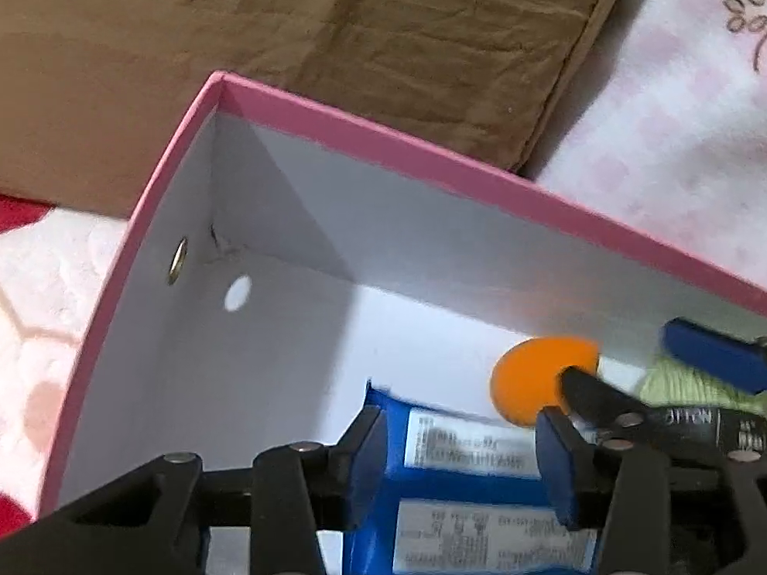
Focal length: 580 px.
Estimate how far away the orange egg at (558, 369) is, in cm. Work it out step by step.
Real size ≈ 4.7 cm
Edges: (492, 399), (598, 352)
Size in pixels = √((598 − 492)² + (399 − 352)²) = 116 px
Distance = focal length × real size ÷ size in pixels = 580 × 4.7 ÷ 116 = 23.5 cm
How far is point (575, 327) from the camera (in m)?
0.26
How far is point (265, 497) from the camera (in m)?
0.08
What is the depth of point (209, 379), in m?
0.21
